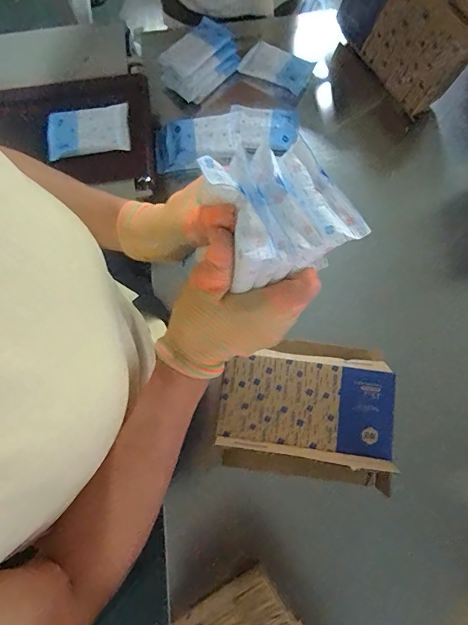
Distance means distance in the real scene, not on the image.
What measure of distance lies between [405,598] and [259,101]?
947 millimetres

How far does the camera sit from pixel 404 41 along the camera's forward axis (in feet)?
2.203

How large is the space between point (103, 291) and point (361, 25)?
73.7cm

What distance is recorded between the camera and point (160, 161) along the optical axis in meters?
0.745

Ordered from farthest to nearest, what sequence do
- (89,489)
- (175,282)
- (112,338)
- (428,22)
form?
(428,22) > (175,282) > (89,489) > (112,338)

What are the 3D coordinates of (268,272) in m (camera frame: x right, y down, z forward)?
(0.022, -0.026, 0.265)

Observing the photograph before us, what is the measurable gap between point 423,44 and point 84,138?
560mm

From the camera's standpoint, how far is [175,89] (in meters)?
0.760

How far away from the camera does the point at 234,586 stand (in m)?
0.575

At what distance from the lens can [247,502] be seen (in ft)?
2.867

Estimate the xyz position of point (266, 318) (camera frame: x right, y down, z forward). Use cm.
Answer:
(2.2, 0.4, 28.1)

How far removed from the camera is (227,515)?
2.818 ft

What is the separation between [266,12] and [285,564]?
3.587 feet

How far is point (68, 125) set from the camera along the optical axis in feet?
2.177

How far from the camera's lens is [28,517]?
0.206 metres

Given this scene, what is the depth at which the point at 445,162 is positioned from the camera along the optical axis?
839 millimetres

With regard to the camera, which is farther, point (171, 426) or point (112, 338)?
point (171, 426)

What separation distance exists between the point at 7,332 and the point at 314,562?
0.803 m

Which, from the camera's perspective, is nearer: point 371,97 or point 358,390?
point 358,390

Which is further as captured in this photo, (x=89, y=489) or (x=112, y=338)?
(x=89, y=489)

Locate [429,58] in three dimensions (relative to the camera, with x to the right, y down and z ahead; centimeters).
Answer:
(31.3, -40.8, 65.7)

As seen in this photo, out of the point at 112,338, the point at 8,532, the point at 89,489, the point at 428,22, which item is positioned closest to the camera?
the point at 8,532

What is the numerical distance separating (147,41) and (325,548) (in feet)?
3.516
